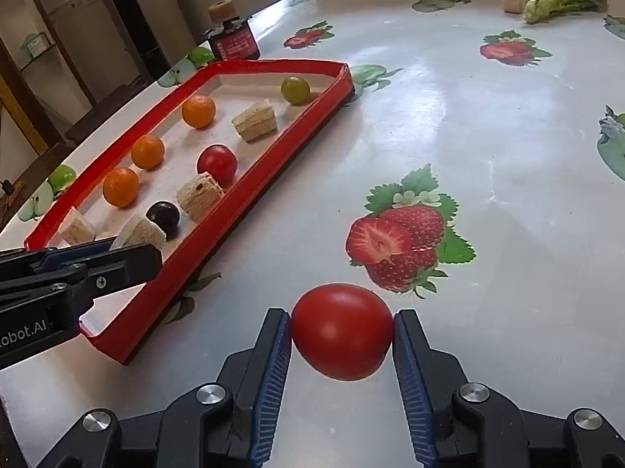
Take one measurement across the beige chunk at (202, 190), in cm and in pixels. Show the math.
True size ≈ 2.9 cm
Edges: (183, 210), (213, 179)
Size in the image = sqrt((213 - 183)^2 + (210 - 179)^2) = 43 px
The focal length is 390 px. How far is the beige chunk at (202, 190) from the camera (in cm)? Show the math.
Distance = focal length * true size / size in the image = 390 * 2.9 / 43 = 26.3 cm
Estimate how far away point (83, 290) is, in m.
0.130
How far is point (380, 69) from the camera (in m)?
0.367
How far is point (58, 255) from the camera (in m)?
0.157
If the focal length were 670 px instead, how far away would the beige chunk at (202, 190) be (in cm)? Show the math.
Distance = focal length * true size / size in the image = 670 * 2.9 / 43 = 45.2 cm
